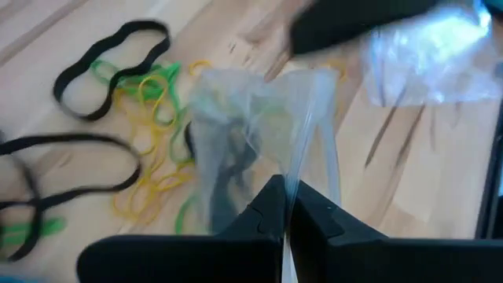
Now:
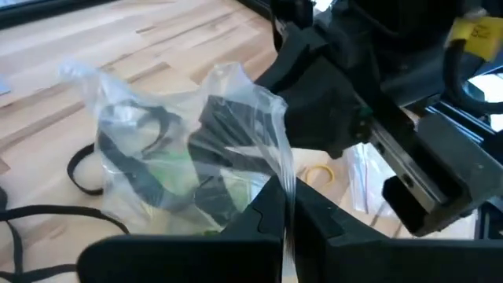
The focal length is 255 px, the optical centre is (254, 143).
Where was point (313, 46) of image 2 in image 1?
moved
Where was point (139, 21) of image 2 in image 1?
out of view
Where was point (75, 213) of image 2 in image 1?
[76, 140]
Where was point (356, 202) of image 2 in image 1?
[372, 96]
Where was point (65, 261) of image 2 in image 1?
[80, 184]
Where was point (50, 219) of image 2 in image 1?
[53, 148]
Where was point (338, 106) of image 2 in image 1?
moved
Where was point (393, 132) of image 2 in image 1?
moved
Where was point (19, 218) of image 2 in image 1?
[21, 150]
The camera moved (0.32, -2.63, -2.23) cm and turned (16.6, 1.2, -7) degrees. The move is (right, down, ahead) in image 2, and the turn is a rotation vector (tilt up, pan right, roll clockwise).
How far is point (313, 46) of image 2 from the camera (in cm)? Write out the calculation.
Match in image 1: it moved, so can't triangulate
Estimated depth ≈ 14.3 cm
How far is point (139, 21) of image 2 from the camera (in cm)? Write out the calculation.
Match in image 1: out of view, so can't triangulate
Estimated depth ≈ 46.5 cm
